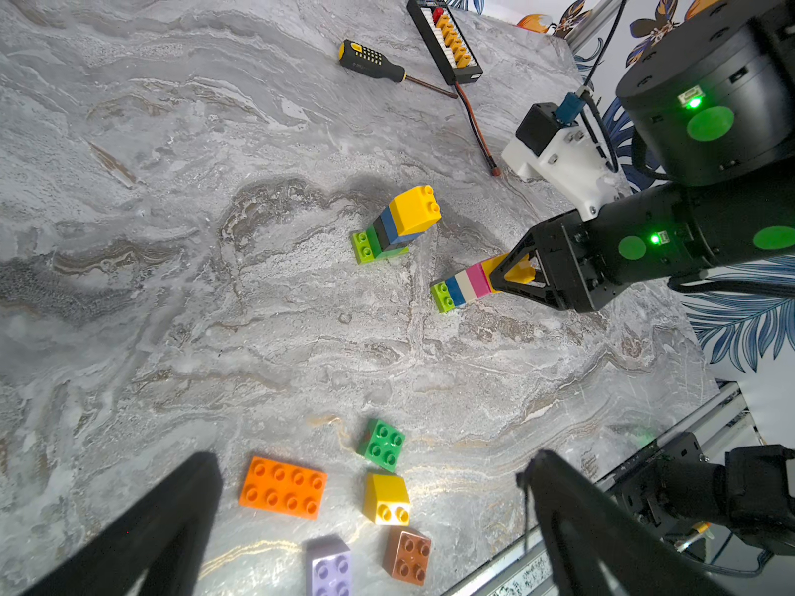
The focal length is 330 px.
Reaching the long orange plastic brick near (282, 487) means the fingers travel 7 cm to the left, 17 cm down and 11 cm forward.
